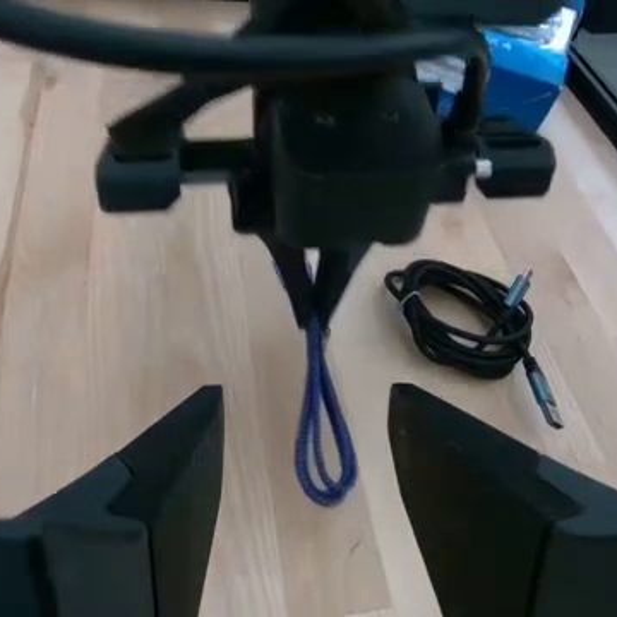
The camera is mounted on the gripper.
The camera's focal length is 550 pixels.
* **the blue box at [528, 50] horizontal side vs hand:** Right.
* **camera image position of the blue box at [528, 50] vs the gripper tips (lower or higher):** Higher.
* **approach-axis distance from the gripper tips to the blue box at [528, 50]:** 36.0 centimeters.
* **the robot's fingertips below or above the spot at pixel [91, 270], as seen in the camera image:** Below.
